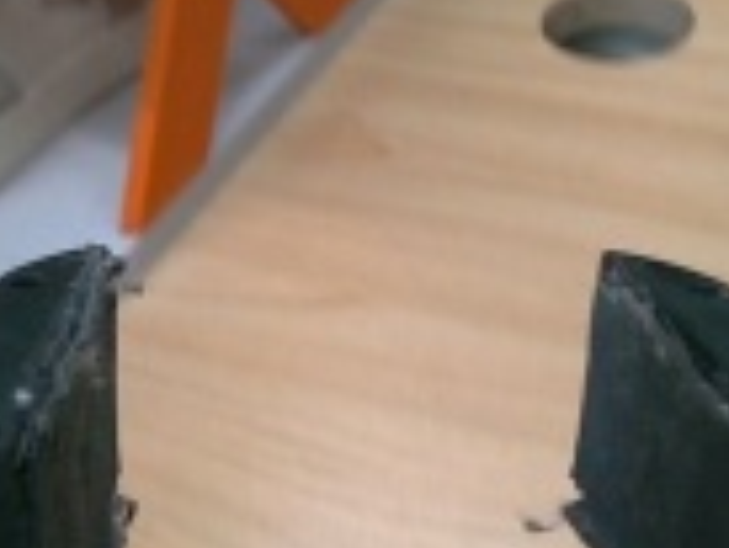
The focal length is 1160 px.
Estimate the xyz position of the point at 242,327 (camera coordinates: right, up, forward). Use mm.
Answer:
(-34, -15, 313)

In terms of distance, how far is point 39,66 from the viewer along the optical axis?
0.348m

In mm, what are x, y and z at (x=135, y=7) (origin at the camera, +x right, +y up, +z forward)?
(-77, 89, 384)

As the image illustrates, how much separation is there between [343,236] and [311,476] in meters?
0.085

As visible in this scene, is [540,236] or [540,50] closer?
[540,236]

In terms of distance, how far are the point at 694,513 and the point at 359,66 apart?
0.323 metres

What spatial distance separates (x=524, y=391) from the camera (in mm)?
288

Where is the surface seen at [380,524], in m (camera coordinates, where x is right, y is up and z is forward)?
(0.003, -0.057, 0.264)

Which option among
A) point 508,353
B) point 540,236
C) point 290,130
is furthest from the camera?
point 290,130

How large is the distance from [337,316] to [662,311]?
21.9 centimetres

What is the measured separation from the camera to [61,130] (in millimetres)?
369

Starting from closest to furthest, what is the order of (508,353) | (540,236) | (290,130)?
(508,353) → (540,236) → (290,130)

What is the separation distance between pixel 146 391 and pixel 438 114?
0.136 meters

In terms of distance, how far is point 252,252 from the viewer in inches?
13.19

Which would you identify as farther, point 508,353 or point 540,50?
point 540,50

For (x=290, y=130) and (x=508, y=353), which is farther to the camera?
(x=290, y=130)

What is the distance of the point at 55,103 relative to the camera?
35.9cm

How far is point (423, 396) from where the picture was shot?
289 mm

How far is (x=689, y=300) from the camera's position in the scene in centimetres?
9.8

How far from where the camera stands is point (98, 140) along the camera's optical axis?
1.198ft

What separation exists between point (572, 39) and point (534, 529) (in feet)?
0.654

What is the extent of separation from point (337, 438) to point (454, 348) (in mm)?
40

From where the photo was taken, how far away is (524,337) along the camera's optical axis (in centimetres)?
30.0
